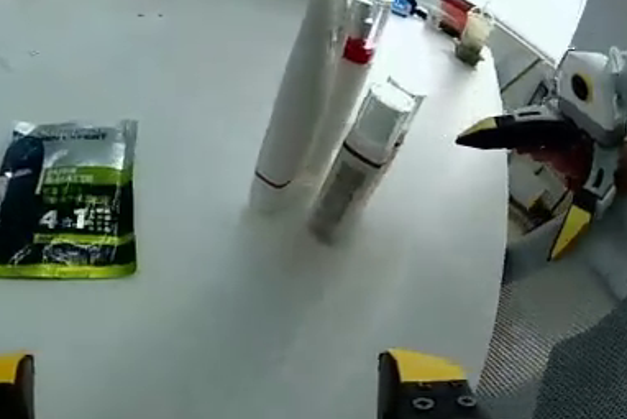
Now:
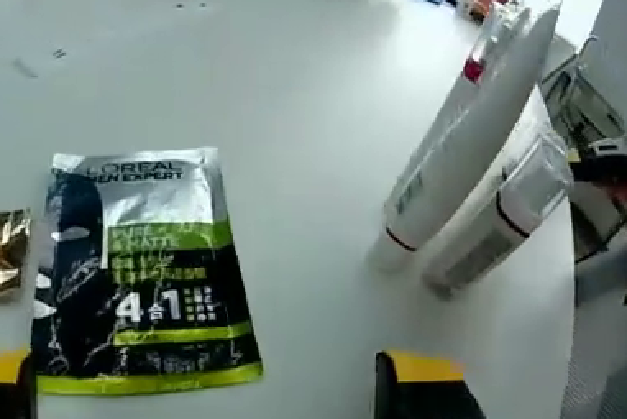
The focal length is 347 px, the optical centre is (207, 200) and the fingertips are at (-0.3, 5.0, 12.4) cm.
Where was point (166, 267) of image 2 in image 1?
[79, 194]
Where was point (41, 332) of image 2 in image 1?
out of view
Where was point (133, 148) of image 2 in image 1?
[76, 119]
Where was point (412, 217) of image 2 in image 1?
[271, 156]
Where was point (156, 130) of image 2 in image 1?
[96, 108]
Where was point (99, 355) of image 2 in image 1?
[23, 251]
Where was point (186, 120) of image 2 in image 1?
[120, 101]
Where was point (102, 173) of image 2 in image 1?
[48, 135]
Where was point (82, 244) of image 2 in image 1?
[26, 179]
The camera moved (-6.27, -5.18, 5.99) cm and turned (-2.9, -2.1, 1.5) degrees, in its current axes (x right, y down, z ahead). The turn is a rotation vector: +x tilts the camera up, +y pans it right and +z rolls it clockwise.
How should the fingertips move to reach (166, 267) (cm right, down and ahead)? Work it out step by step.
In image 1: (79, 194)
Lens distortion: small
With the camera's turn undone = (79, 194) rotated by (2.9, 2.1, -1.5) degrees = (93, 180)
Parallax in y = 180 - 267 = -87 px
Pixels from centre = 180 - 200 = -20 px
Depth = (focal length × move down - pixels from centre × move ahead) / parallax = (347 × (-5.18) - (-20) × 5.99) / (-87) = (-1797.46 - (-119.8)) / (-87) = -1677.66 / (-87) = 19.3 cm
Right of the camera = (x - centre x) × depth / focal length = (166 - 207) × 19.3 / 347 = -2.3 cm
Down from the camera = (y - centre y) × depth / focal length = (267 - 200) × 19.3 / 347 = 3.7 cm
From the fingertips = (right, down, depth) - fingertips = (-2.3, 3.7, 19.3) - (-0.3, 5.0, 12.4) = (-2.0, -1.3, 6.9) cm
If I closed now, would that point be between the fingertips? no
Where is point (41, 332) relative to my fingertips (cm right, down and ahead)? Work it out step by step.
In image 1: out of view, so can't triangulate
Depth ≈ 15.9 cm
Right of the camera ≈ -8.7 cm
Down from the camera ≈ 7.0 cm
From the fingertips = (right, down, depth) - fingertips = (-8.7, 7.0, 15.9) - (-0.3, 5.0, 12.4) = (-8.4, 2.0, 3.5) cm
If I closed now, would that point be between the fingertips? no
